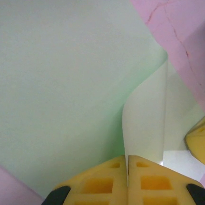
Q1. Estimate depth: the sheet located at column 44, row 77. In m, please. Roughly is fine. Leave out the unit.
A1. 0.08

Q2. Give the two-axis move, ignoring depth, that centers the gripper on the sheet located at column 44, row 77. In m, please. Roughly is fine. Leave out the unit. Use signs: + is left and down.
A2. [0.04, -0.04]

